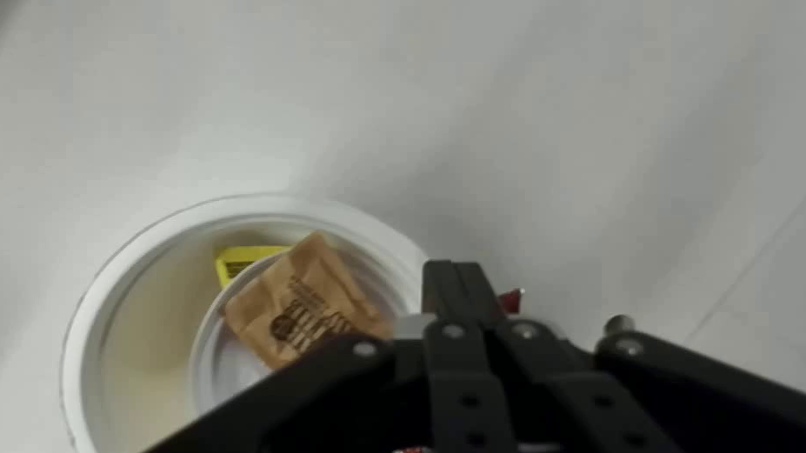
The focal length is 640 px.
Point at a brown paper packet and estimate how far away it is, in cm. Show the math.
Location: (303, 309)
Edge pixels: (257, 358), (356, 279)
Size in the image = √((356 − 257)² + (358 − 279)²) = 127 px
Real size ≈ 4.6 cm
Depth = focal length × real size ÷ size in the image = 640 × 4.6 ÷ 127 = 23.2 cm
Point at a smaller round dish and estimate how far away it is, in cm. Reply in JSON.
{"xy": [234, 375], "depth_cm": 23.8}
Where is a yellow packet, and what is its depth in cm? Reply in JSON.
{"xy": [237, 257], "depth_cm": 25.0}
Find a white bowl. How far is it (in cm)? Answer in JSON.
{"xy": [142, 361], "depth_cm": 25.5}
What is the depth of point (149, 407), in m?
0.256
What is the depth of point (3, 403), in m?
0.289
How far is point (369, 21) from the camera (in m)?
0.255
